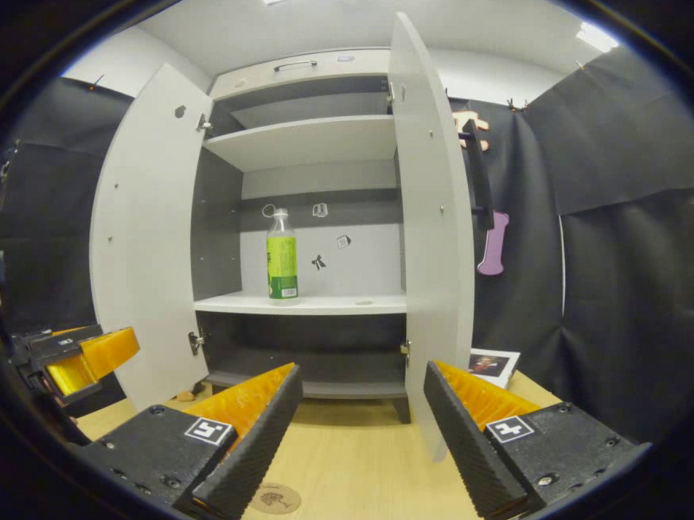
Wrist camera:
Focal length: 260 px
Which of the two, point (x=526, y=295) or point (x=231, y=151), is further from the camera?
point (x=526, y=295)
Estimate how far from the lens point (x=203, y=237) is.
553 millimeters
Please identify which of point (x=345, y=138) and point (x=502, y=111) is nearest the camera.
point (x=345, y=138)
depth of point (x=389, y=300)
498 millimeters
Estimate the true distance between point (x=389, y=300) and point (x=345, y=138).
448 millimeters
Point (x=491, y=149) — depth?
879 millimeters
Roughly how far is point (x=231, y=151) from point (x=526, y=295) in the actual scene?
1200 millimeters
